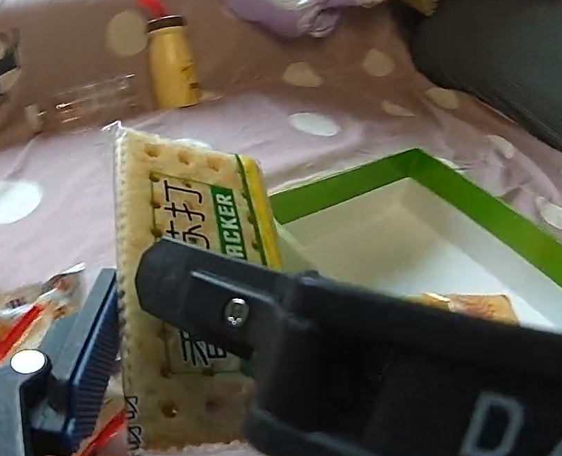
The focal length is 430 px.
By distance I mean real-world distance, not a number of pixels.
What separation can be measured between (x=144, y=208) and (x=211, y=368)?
49 millimetres

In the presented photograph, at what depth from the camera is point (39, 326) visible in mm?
229

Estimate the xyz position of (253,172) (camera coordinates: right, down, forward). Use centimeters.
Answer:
(-1.0, -2.0, 15.0)

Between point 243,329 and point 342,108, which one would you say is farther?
point 342,108

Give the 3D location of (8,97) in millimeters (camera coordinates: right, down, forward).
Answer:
(-372, -173, 480)

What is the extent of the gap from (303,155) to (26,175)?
323mm

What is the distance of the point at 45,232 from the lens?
35.4 centimetres

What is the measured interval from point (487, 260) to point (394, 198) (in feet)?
0.38

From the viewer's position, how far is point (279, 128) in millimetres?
549

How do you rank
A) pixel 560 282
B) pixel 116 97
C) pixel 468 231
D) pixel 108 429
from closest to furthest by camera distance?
pixel 108 429
pixel 560 282
pixel 468 231
pixel 116 97

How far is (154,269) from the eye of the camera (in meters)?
0.09

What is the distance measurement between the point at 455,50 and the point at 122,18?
2.118 feet

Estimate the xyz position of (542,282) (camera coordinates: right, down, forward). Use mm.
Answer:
(234, 55, 328)

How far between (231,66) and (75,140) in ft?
0.94

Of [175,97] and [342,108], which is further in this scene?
[342,108]

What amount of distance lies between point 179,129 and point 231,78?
0.18 meters

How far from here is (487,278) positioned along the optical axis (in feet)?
1.22

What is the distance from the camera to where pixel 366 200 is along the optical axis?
0.40 m

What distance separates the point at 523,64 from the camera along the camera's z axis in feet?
2.24

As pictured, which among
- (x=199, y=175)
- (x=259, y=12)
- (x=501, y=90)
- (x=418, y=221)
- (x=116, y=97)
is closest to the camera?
(x=199, y=175)

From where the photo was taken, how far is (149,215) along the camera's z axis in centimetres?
11.7

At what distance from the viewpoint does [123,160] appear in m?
0.12

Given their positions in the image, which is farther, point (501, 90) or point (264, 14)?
point (501, 90)
